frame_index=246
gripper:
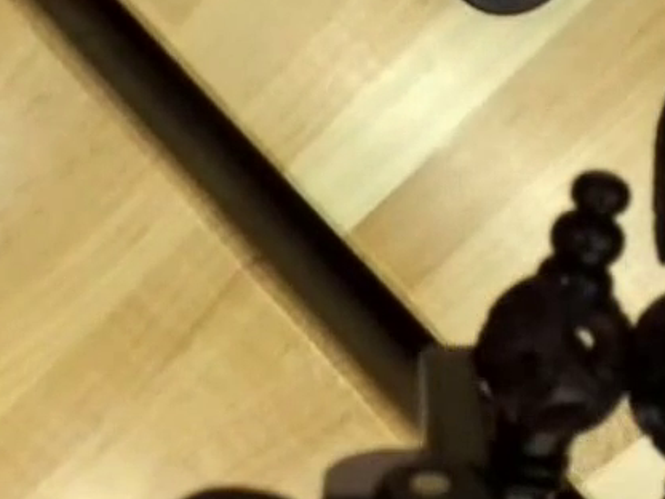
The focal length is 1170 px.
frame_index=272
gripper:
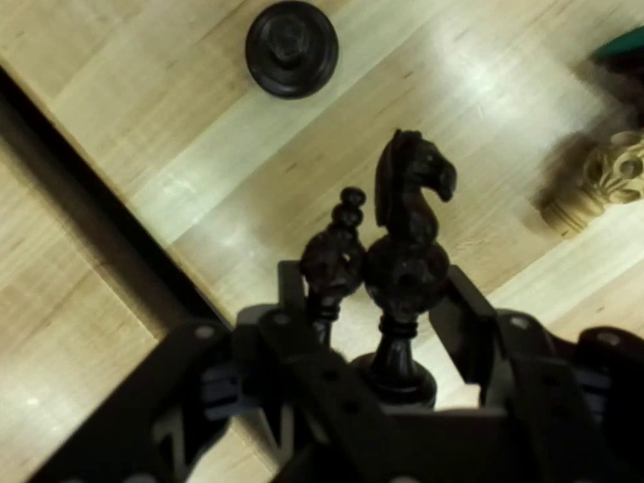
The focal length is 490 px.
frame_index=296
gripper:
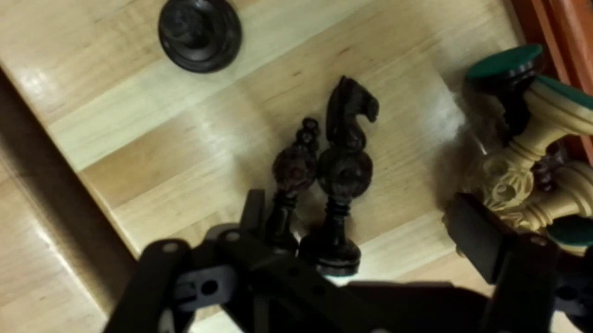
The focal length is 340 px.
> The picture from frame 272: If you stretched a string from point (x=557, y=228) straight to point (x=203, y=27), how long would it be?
0.162 metres
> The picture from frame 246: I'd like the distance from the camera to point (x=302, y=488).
0.388 metres
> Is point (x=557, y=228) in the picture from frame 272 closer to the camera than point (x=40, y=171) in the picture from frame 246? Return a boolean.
true
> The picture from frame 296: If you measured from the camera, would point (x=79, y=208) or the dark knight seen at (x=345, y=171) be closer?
the dark knight seen at (x=345, y=171)
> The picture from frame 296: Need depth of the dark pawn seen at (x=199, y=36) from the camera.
0.139 metres
